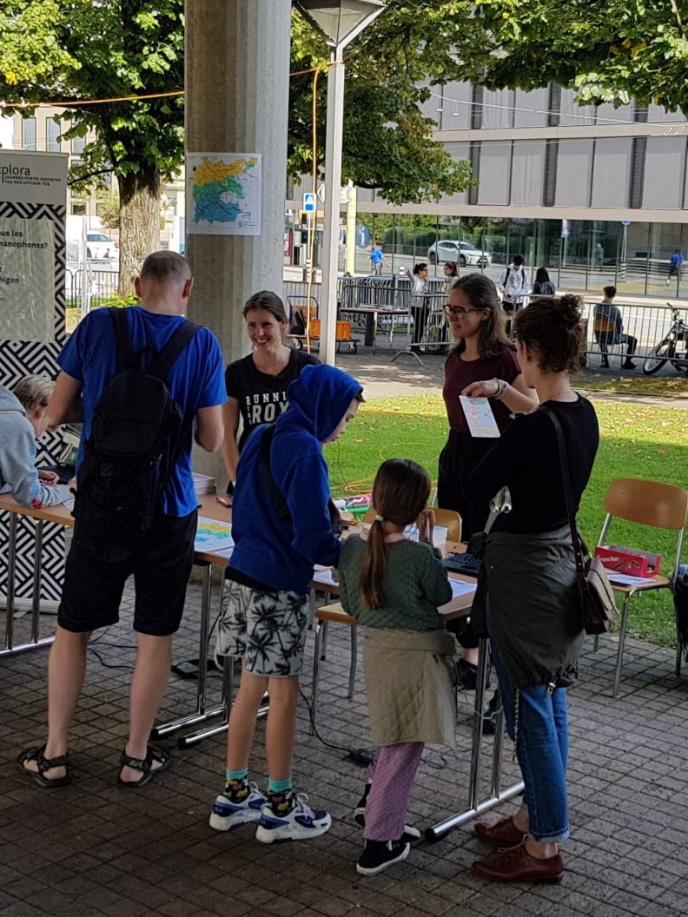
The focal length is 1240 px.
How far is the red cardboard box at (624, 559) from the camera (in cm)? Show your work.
Edge pixels: (595, 555), (660, 568)
True span ≈ 32.6 cm
Span in the image = √((660 − 595)² + (568 − 555)²) = 66 px
Distance from the camera = focal length × true span / span in the image = 1240 × 32.6 / 66 = 612.5 cm
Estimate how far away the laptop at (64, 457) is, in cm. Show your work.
Edge pixels: (64, 426), (55, 484)
True span ≈ 36.4 cm
Span in the image = √((64 − 55)² + (484 − 426)²) = 59 px
Distance from the camera = focal length × true span / span in the image = 1240 × 36.4 / 59 = 765.0 cm
